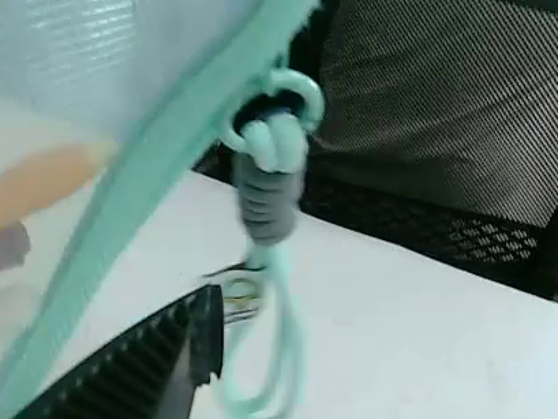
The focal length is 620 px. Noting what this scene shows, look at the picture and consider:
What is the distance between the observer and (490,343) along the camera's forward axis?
42.6 centimetres

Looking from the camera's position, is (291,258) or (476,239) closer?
(291,258)

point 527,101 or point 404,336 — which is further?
point 527,101

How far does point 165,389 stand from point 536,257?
2.138 feet

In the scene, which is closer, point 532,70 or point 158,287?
point 158,287

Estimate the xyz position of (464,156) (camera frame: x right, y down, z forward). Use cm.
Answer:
(19.1, -5.5, 65.5)

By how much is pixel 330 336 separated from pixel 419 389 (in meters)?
0.063

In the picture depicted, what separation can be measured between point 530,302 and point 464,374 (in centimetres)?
10.6

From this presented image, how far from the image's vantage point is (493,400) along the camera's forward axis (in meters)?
0.384

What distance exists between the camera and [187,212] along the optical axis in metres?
0.507

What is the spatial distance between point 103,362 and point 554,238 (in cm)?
65.0

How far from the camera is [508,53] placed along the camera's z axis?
1.949ft

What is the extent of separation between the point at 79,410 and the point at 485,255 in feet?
2.149

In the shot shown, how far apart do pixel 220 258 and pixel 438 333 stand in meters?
0.162

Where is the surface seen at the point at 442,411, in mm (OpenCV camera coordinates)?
(95, 118, 371)

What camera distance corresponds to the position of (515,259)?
2.272ft

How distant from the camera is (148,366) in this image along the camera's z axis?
0.107m

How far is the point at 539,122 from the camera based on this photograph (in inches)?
24.27

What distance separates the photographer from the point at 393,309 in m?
0.441

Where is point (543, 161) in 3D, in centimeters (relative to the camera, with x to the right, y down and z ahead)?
(26.3, -4.8, 63.7)

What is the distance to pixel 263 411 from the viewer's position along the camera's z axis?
35.0cm
